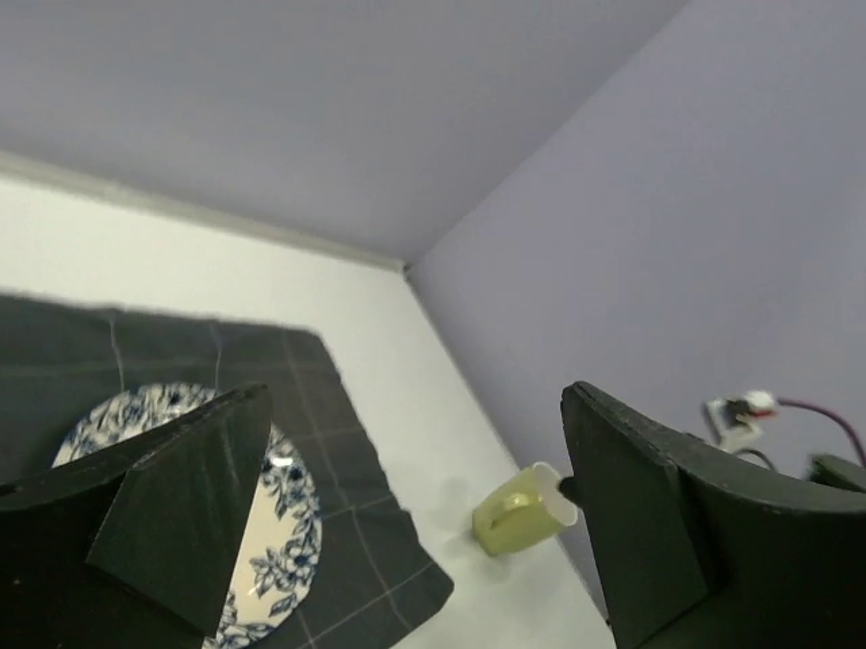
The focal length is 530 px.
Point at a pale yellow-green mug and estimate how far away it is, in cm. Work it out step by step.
Position in the image: (528, 510)
Edges: (505, 483), (537, 541)
Size in the image = sqrt((537 - 505)^2 + (541 - 483)^2) = 66 px
Real size: about 7.5 cm
Distance from the camera = focal length * real size / size in the image = 530 * 7.5 / 66 = 60.2 cm
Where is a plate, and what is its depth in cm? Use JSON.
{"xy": [280, 546], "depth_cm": 44.3}
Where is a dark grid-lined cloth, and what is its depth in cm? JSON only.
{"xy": [68, 358], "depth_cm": 40.5}
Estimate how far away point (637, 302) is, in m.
0.804
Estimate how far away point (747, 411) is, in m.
0.449
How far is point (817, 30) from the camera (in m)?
0.697
